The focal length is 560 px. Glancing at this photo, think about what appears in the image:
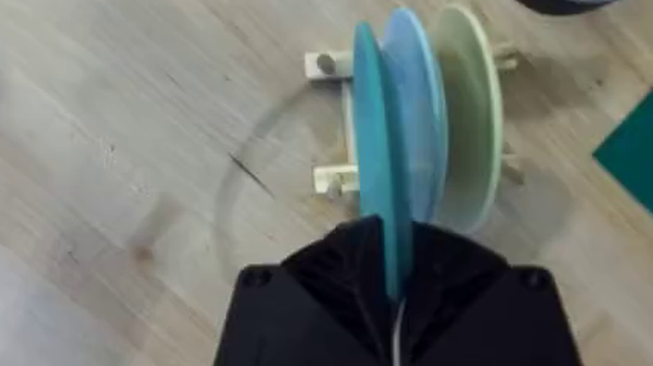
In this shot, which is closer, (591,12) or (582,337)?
(591,12)

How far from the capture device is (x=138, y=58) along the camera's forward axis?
34.8cm

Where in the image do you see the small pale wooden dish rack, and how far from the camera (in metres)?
(330, 66), 0.327 metres

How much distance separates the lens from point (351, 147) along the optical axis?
343 mm

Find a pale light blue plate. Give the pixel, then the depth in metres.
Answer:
[426, 104], 0.235 metres

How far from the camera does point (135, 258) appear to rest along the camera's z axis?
366 millimetres

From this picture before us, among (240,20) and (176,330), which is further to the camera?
(176,330)

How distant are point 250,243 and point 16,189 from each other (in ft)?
0.471

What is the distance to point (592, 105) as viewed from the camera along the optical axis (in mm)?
341

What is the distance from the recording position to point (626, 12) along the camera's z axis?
1.090ft

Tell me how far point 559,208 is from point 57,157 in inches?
12.40

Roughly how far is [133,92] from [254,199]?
0.312ft

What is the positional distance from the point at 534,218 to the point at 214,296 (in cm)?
21.4

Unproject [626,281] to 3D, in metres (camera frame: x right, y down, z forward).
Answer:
(0.202, 0.067, 0.356)

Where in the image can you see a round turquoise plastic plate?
(382,128)

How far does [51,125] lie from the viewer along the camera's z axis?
0.356m

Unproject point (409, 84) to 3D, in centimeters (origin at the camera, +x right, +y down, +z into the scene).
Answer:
(3.8, -4.4, 25.0)

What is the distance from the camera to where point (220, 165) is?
0.356 metres

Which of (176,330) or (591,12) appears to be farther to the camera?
(176,330)

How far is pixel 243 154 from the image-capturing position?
0.354 m
